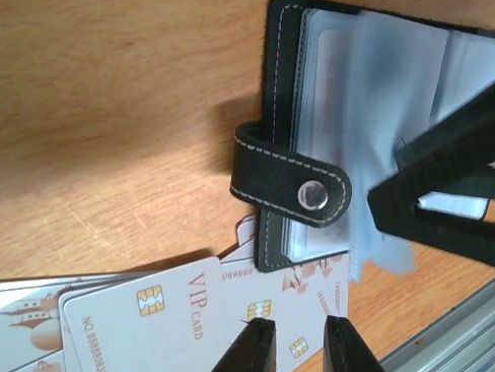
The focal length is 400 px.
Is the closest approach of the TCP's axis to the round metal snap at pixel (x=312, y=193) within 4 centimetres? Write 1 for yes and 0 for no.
1

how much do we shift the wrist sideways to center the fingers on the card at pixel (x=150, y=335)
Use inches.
Looks like 2.2 inches left.

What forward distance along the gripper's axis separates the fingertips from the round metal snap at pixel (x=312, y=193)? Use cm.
Roughly 4.3 centimetres.

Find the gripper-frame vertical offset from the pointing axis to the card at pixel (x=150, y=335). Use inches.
Shift 1.6 inches down.

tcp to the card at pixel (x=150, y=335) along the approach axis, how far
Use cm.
About 4.0 centimetres along the axis.

